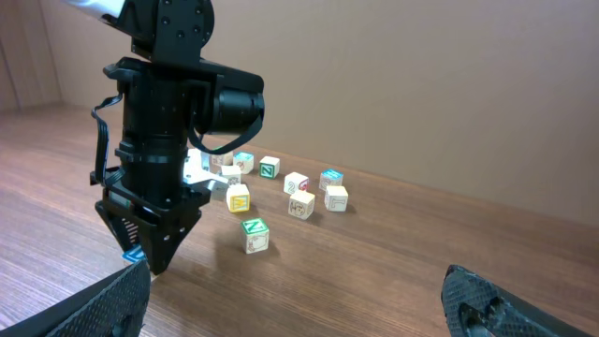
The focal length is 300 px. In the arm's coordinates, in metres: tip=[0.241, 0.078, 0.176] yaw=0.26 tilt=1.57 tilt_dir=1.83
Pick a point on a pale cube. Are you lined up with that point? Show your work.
Pale cube: at (255, 228)
Where the gripper would land if lowered straight down: below the image
Gap right in the image ~ -0.037 m
Gap up in the image ~ 0.239 m
Image right, in the arm's axes = (cos(yaw), sin(yaw)) = (cos(0.26), sin(0.26)) = (0.966, 0.257)
Image up, in the arm's axes = (-sin(yaw), cos(yaw)) = (-0.257, 0.966)
Move = gap right * image right + gap up * image up = -0.037 * (0.966, 0.257) + 0.239 * (-0.257, 0.966) = (-0.097, 0.221) m
Target = tip + move = (0.241, 0.078) + (-0.097, 0.221) = (0.144, 0.299) m
Length of the move = sqrt((-0.097)**2 + 0.221**2) = 0.241 m
Lined up (within 0.02 m)? 0.241 >= 0.02, so no
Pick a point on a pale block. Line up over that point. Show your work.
Pale block: at (302, 199)
Where the gripper would land if lowered straight down: below the image
Gap right in the image ~ 0.024 m
Gap up in the image ~ 0.322 m
Image right, in the arm's axes = (cos(yaw), sin(yaw)) = (cos(0.26), sin(0.26)) = (0.966, 0.257)
Image up, in the arm's axes = (-sin(yaw), cos(yaw)) = (-0.257, 0.966)
Move = gap right * image right + gap up * image up = 0.024 * (0.966, 0.257) + 0.322 * (-0.257, 0.966) = (-0.060, 0.317) m
Target = tip + move = (0.241, 0.078) + (-0.060, 0.317) = (0.181, 0.395) m
Length of the move = sqrt((-0.060)**2 + 0.317**2) = 0.323 m
Lined up before the move (within 0.02 m)? 0.323 >= 0.02, so no
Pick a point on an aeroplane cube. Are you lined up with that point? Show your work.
Aeroplane cube: at (238, 192)
Where the gripper would land if lowered straight down: below the image
Gap right in the image ~ -0.073 m
Gap up in the image ~ 0.326 m
Image right, in the arm's axes = (cos(yaw), sin(yaw)) = (cos(0.26), sin(0.26)) = (0.966, 0.257)
Image up, in the arm's axes = (-sin(yaw), cos(yaw)) = (-0.257, 0.966)
Move = gap right * image right + gap up * image up = -0.073 * (0.966, 0.257) + 0.326 * (-0.257, 0.966) = (-0.154, 0.296) m
Target = tip + move = (0.241, 0.078) + (-0.154, 0.296) = (0.087, 0.374) m
Length of the move = sqrt((-0.154)**2 + 0.296**2) = 0.334 m
Lined up (within 0.02 m)? 0.334 >= 0.02, so no
